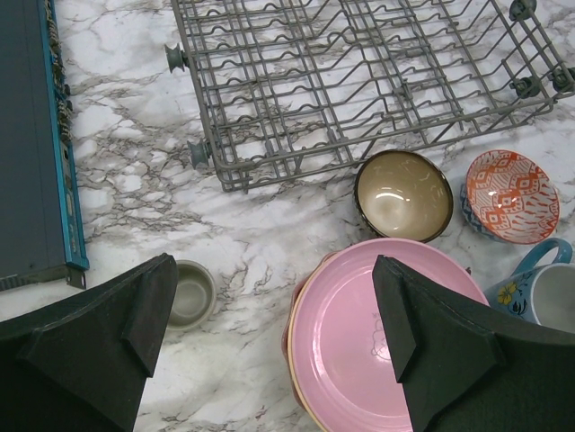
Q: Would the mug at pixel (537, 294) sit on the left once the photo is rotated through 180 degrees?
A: yes
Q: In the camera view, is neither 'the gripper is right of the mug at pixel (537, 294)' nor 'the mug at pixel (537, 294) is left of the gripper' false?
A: no
